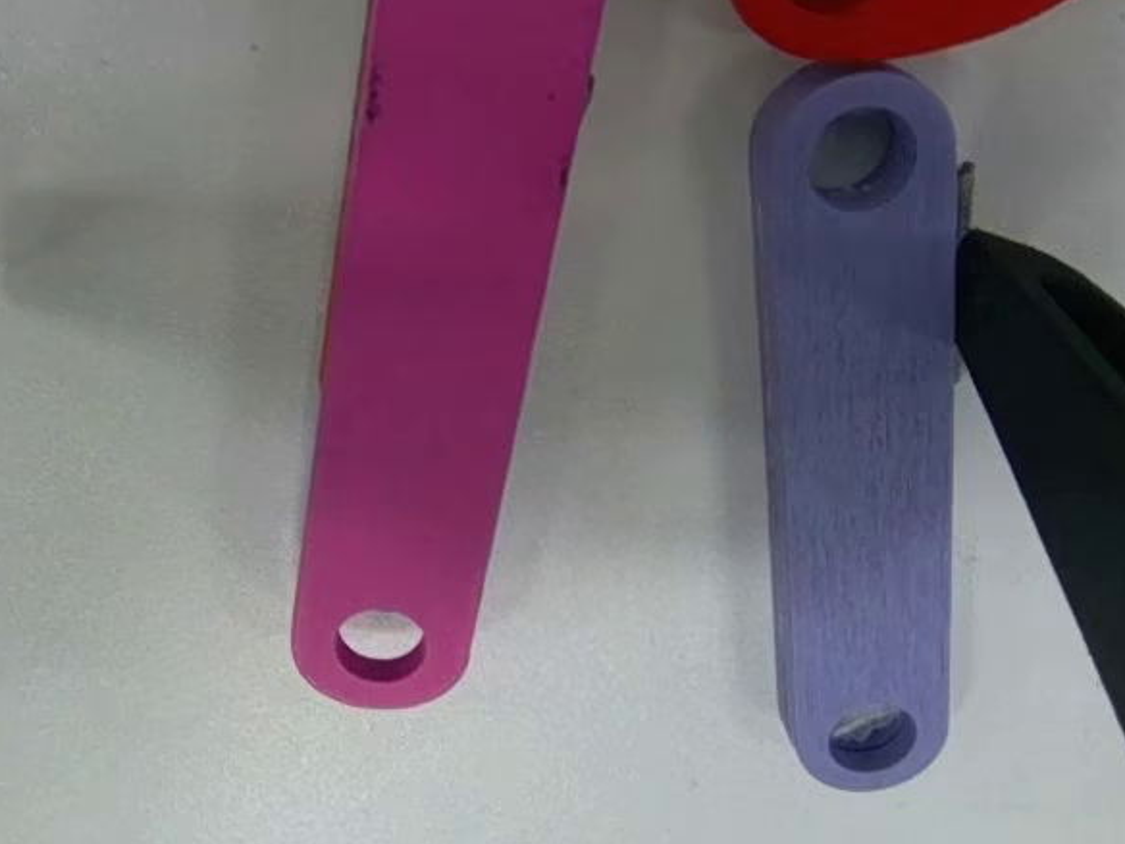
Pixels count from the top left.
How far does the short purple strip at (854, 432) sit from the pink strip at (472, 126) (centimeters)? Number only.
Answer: 5.3
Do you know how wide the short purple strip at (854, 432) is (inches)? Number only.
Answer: 0.7
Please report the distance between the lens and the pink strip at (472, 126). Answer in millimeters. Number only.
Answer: 113
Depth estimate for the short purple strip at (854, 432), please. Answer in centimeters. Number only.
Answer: 12.9
